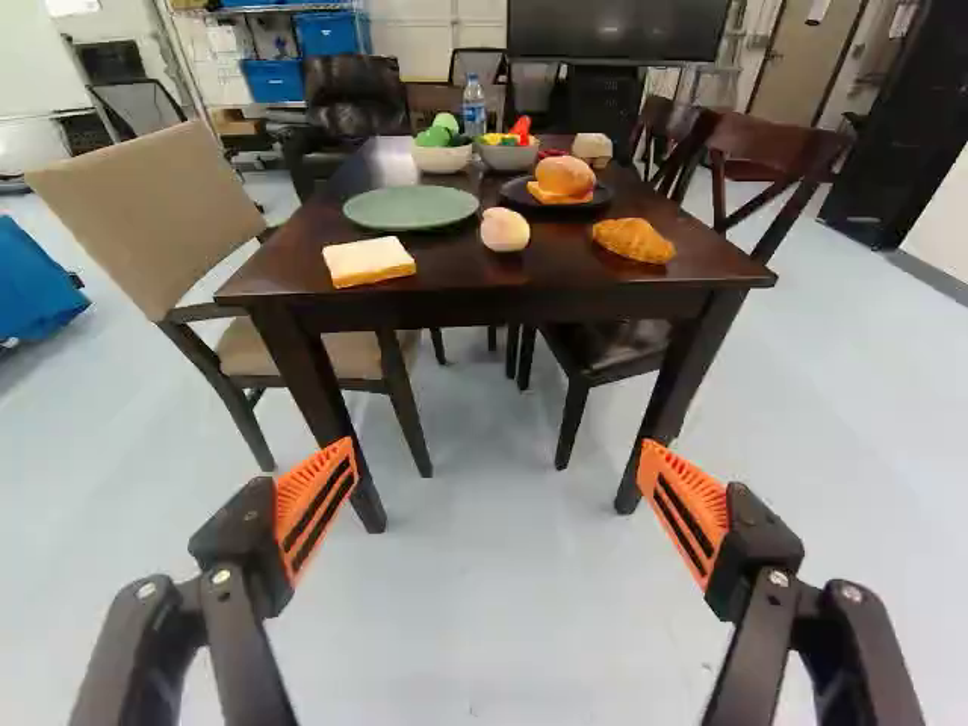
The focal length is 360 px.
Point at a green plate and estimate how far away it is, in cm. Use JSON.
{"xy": [395, 207], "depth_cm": 70.0}
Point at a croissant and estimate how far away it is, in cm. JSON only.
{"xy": [629, 238], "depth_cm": 53.8}
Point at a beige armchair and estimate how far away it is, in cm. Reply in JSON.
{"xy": [156, 204], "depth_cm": 70.0}
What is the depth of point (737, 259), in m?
0.552
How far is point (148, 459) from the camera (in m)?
1.094
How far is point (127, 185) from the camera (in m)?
0.652
